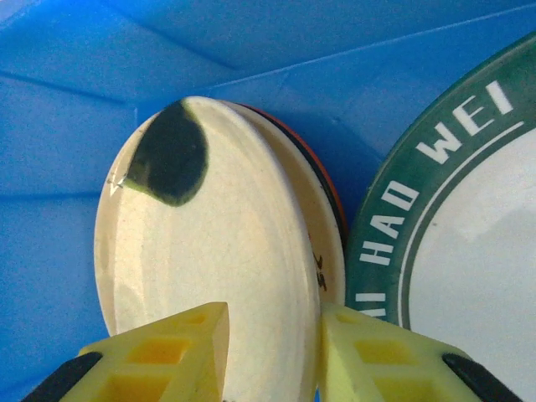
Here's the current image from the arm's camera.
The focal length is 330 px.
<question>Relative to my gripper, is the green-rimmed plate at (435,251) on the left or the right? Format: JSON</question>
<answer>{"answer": "right"}</answer>
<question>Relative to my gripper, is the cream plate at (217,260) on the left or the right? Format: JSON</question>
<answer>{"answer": "left"}</answer>
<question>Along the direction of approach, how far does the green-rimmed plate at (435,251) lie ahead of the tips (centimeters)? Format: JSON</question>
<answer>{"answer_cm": 2.5}</answer>
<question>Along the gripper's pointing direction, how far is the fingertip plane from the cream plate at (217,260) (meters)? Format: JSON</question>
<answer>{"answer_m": 0.043}</answer>
